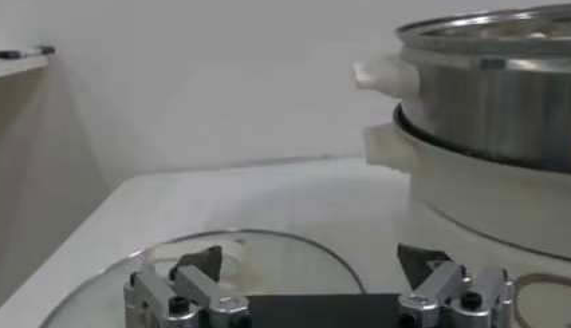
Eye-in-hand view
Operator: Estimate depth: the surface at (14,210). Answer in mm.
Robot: about 788 mm
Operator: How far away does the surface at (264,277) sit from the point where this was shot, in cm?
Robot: about 42.9 cm
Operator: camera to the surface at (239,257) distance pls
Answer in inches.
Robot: about 14.5 in
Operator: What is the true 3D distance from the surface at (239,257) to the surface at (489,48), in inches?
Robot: about 9.6 in
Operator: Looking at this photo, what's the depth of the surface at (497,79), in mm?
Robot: about 247 mm
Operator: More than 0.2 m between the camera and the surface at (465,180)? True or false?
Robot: true
